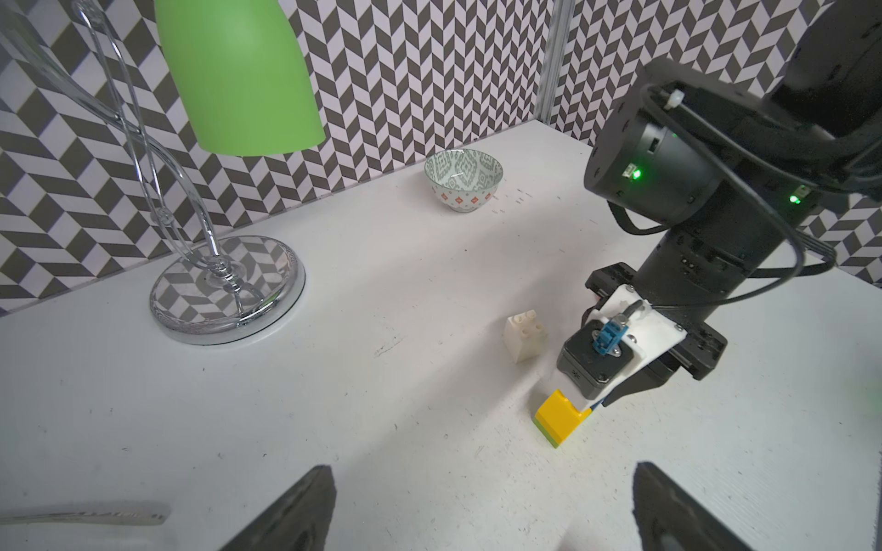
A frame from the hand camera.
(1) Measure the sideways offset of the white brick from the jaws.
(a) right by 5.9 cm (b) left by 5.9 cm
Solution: (a) right by 5.9 cm
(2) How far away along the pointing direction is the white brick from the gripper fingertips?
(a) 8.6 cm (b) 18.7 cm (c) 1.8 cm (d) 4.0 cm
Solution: (b) 18.7 cm
